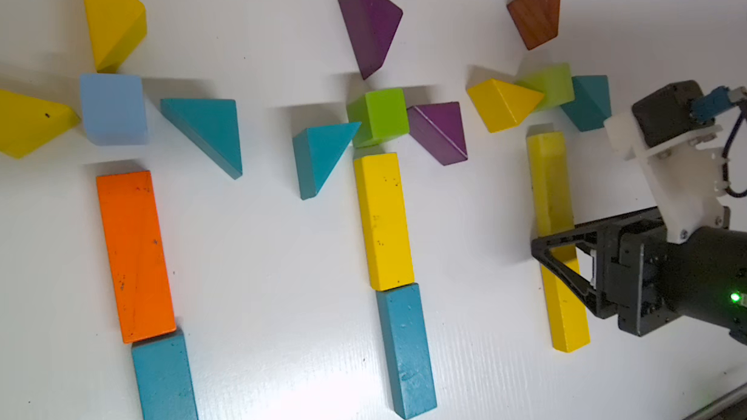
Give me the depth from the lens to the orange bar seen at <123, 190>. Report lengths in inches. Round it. 9
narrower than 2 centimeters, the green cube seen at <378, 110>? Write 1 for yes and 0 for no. 0
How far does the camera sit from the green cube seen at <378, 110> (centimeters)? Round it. 27
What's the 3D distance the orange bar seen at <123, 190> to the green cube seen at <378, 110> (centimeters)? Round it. 16
